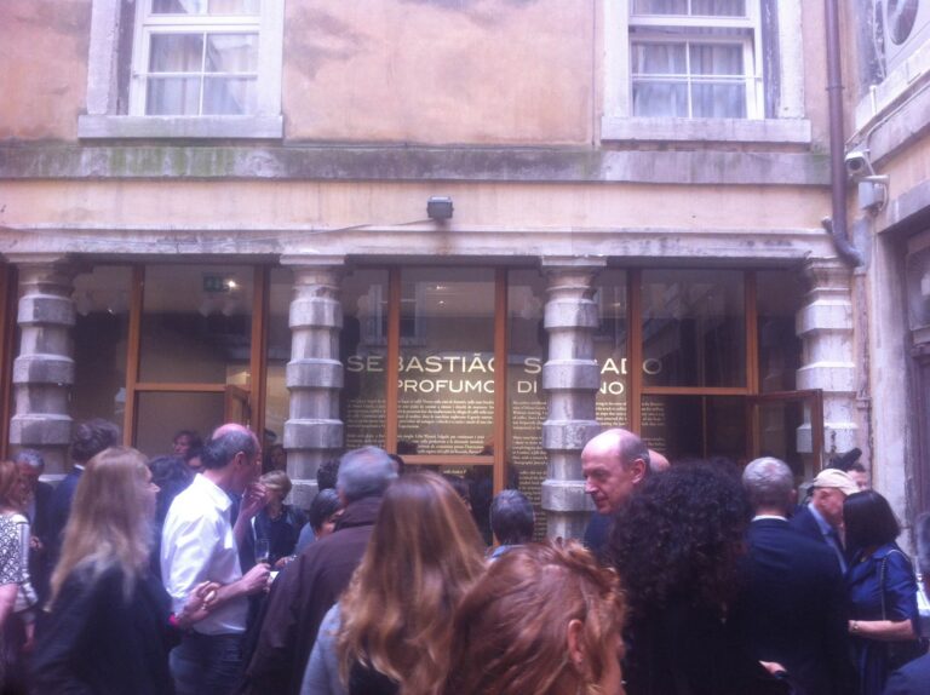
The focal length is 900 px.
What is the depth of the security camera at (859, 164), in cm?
732.8
